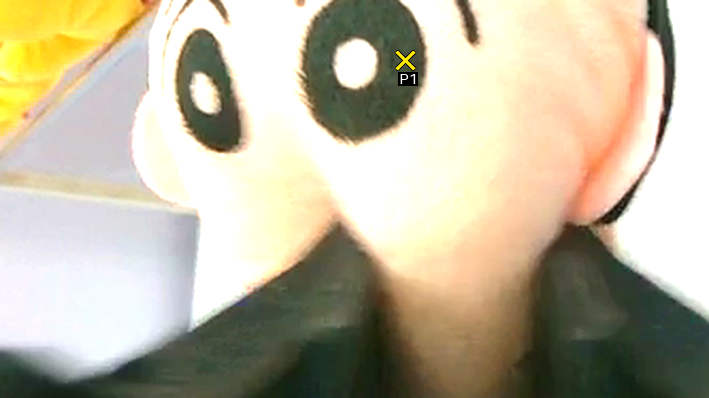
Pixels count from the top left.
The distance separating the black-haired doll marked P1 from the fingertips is 1.6 inches.
